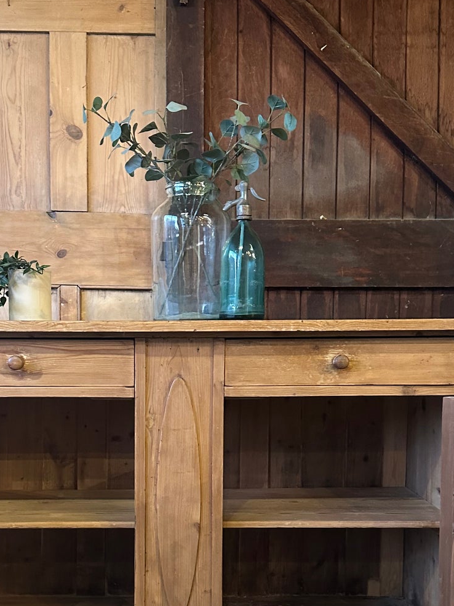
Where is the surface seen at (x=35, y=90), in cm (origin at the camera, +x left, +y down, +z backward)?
(58, -63, -225)

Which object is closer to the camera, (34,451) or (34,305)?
(34,305)

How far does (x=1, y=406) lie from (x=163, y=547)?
2.64 ft

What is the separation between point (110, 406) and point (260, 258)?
0.70 m

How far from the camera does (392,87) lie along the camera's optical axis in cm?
229

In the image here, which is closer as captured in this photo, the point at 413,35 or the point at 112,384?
the point at 112,384

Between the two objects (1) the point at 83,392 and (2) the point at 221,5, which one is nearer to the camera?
(1) the point at 83,392

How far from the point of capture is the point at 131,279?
7.23 ft

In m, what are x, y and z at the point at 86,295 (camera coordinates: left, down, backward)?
(0.43, -0.02, -2.21)

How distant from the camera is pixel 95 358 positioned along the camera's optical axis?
1647 mm

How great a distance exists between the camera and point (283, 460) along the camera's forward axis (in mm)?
2222

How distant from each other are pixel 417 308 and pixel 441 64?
0.73 metres

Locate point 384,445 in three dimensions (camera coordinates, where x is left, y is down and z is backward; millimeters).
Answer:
(-487, 445, -2236)

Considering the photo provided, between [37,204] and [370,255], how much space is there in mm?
1014

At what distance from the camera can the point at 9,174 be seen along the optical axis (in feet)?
7.29

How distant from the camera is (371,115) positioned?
7.57 feet

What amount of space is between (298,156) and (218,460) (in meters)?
1.04

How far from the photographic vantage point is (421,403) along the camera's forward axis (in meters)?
2.06

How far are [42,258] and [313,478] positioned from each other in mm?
1072

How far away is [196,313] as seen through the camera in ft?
6.00

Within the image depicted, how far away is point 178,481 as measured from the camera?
1636mm
